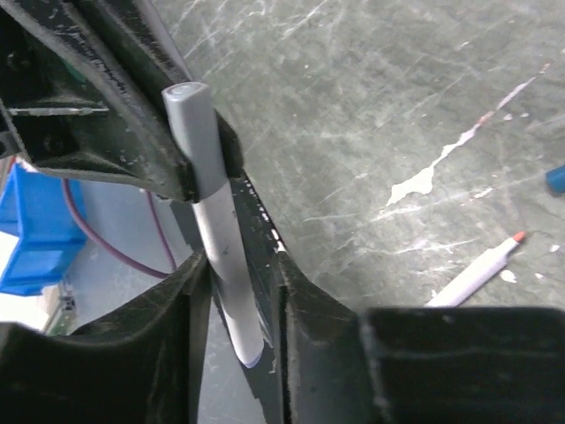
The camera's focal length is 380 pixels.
Query: So how far away from us is the point at (1, 100) in this picture?
Result: 0.123 metres.
Query: Can you measure the point at (239, 124) to the point at (415, 275)?
Result: 0.238 metres.
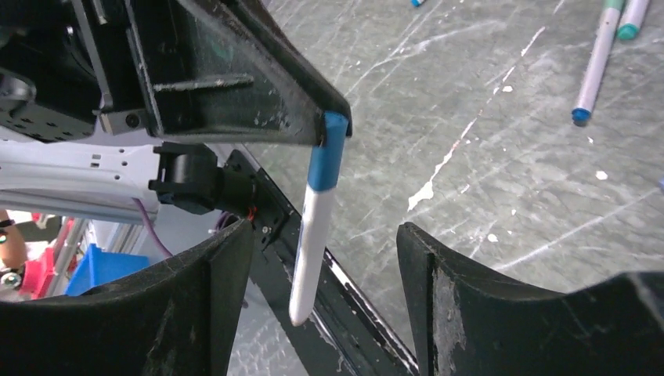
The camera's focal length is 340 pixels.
Query: So how far away from us is the point at (485, 357) in this picture?
Result: 0.064 metres.
Query: Can you measure the point at (392, 197) to the point at (485, 357)?
Result: 0.315 metres.
